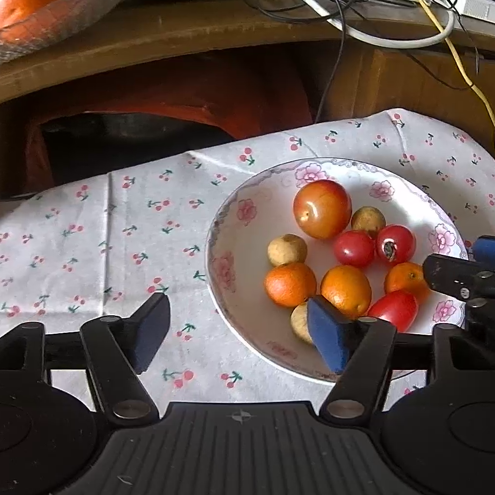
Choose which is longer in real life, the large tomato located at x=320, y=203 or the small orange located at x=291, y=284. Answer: The large tomato
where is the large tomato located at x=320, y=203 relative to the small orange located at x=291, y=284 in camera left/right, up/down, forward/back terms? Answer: 0.025 meters to the right, 0.050 meters up, 0.031 meters forward
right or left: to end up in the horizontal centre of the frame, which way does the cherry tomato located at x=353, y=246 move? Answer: Left
